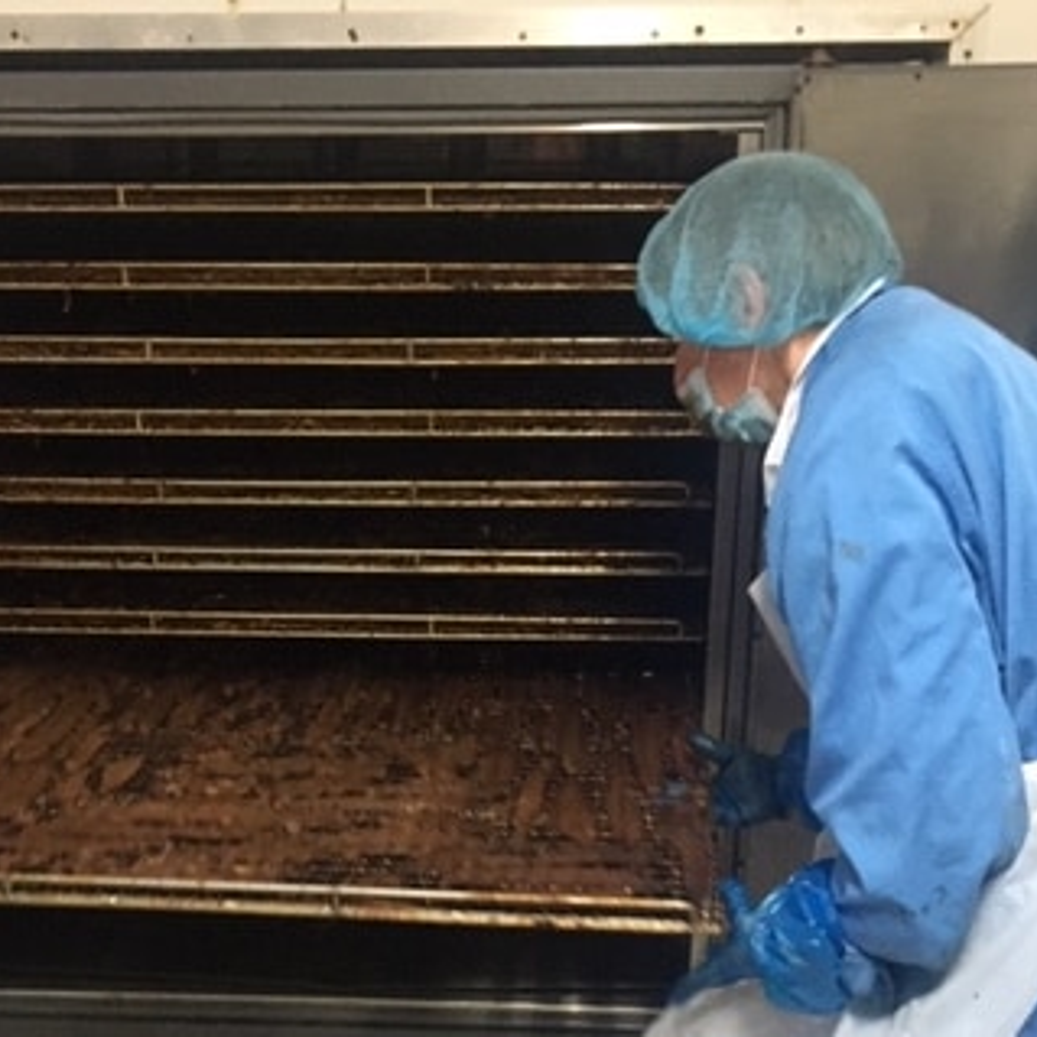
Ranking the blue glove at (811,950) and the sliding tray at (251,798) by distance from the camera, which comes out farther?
the sliding tray
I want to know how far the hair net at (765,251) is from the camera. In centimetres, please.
approximately 199 cm
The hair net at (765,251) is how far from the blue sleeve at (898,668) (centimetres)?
approximately 43 cm
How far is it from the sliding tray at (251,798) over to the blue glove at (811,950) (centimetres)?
approximately 64 cm
